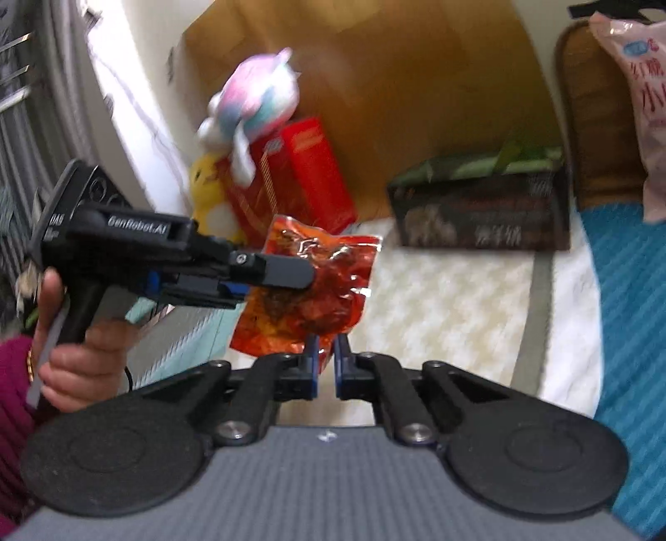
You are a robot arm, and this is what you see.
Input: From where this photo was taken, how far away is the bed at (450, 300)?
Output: Approximately 23.7 centimetres
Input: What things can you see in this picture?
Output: A hand holding a black gripper tool, a shiny red-orange packet, a plush toy, a red box, a dark box, a yellow toy, a pink bag, and blue and cream fabric are in view, with another gripper's jaws in front.
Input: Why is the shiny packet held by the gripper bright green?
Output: It isn't green; the shiny packet is red-orange.
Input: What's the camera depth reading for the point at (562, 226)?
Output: Approximately 21.8 centimetres
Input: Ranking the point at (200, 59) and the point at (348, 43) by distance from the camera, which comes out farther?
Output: The point at (200, 59)
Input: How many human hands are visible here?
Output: One human hand is visible, at the left.
